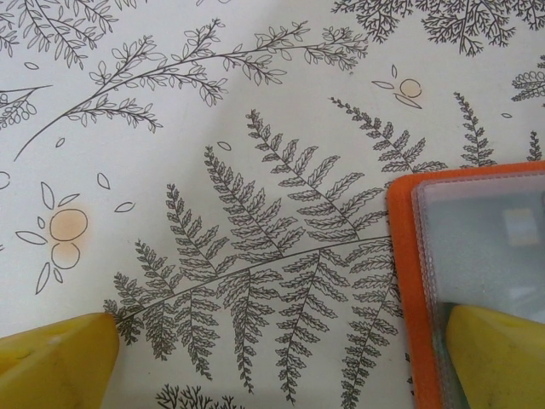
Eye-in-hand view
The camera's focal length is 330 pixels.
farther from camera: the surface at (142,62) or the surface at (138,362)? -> The surface at (142,62)
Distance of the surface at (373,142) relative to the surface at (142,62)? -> Approximately 3.5 inches
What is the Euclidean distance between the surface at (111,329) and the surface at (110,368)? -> Approximately 0.4 inches
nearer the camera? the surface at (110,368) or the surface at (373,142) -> The surface at (110,368)
